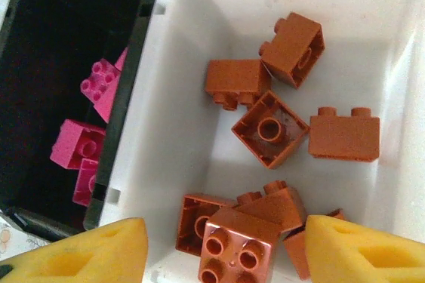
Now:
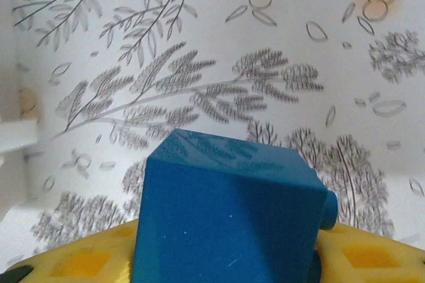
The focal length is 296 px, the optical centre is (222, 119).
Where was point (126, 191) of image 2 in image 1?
out of view
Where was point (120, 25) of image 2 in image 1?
out of view
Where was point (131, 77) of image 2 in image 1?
out of view
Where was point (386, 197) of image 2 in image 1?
out of view
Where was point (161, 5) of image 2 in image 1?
out of view
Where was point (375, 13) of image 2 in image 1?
out of view
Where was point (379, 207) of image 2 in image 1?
out of view
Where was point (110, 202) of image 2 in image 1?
out of view
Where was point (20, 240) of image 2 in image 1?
out of view
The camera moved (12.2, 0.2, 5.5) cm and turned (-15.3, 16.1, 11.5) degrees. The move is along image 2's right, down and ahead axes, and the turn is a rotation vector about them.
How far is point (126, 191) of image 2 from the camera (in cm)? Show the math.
Same point in image 1: out of view, so can't triangulate
Depth ≈ 12.5 cm
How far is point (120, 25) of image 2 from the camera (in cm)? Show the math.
Same point in image 1: out of view, so can't triangulate
Depth ≈ 11.7 cm
